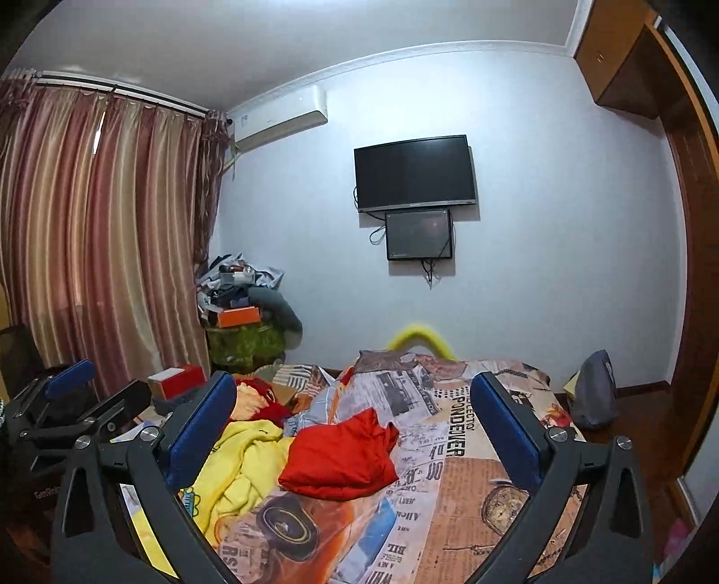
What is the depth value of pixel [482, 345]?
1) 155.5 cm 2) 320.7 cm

1

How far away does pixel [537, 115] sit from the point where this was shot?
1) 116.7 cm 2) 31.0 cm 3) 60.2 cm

1

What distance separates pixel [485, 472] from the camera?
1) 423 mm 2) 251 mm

1

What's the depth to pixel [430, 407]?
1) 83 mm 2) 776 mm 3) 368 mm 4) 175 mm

2

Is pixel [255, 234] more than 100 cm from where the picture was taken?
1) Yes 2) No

1

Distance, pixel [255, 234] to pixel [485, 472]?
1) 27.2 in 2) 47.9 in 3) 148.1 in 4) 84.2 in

4

